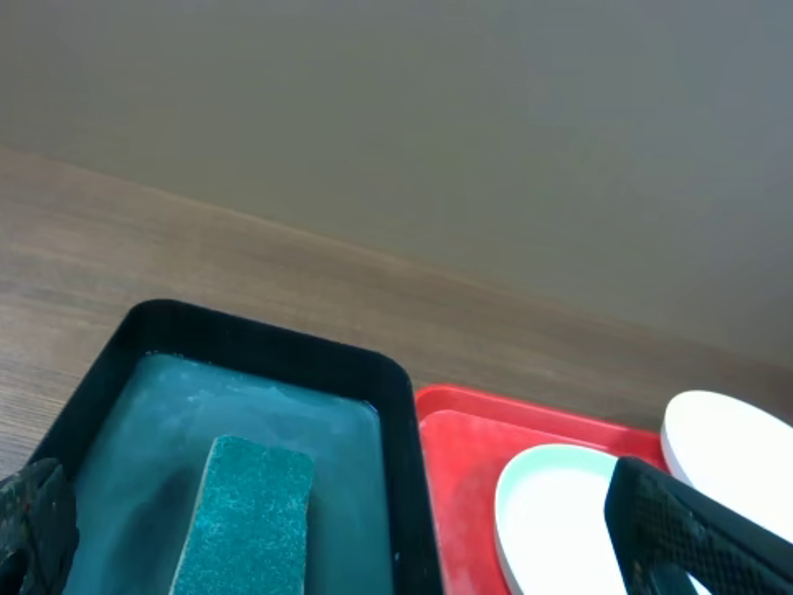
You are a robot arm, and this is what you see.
> Which vertical edge of the picture, right or left, is nearest to the green sponge?
Left.
> Which side should I shove the green sponge from, right or left, so it slides out of the frame across the closer side edge?
Right.
